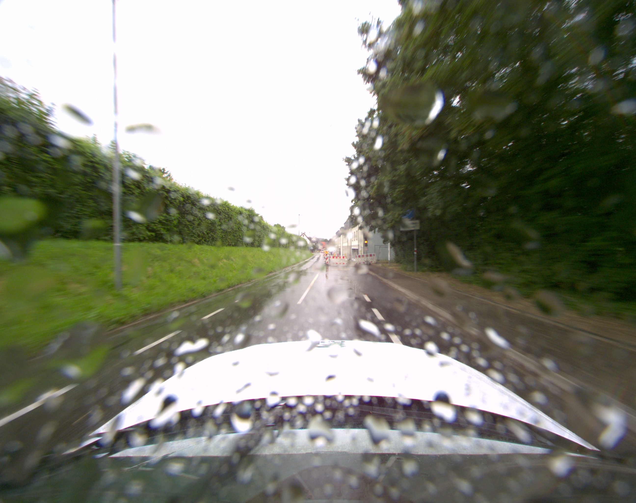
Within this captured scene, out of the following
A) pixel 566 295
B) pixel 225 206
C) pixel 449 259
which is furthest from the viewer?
pixel 225 206

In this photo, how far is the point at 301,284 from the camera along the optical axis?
10.8 meters

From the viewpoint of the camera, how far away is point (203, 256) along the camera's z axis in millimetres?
11923

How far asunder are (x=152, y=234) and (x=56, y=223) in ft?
13.4

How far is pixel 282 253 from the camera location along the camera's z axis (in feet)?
100

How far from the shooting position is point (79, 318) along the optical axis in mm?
4581

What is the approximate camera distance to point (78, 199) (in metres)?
7.87

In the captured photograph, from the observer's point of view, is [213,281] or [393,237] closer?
[213,281]

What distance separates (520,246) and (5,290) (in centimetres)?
1161

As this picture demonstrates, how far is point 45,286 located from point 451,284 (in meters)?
11.3

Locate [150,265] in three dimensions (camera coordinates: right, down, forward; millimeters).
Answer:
(-5904, 520, 8163)

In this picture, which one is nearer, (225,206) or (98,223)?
(98,223)

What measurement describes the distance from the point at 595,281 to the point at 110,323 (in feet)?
32.9

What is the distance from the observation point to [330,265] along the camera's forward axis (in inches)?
1054

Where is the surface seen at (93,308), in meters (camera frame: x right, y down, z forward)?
(-5.00, 1.25, 5.20)

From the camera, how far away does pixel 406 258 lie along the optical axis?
1608cm

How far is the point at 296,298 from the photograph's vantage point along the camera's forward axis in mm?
7824

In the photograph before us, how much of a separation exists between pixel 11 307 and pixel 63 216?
15.2ft

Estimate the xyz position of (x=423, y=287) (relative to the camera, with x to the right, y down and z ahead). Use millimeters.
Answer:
(3705, 1352, 8731)

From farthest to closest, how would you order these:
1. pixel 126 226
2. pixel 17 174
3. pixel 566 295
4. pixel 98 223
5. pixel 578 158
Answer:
pixel 126 226, pixel 98 223, pixel 17 174, pixel 566 295, pixel 578 158

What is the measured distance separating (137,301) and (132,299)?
0.48 feet

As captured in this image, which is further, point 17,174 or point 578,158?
point 17,174

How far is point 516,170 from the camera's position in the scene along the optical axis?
18.7 feet
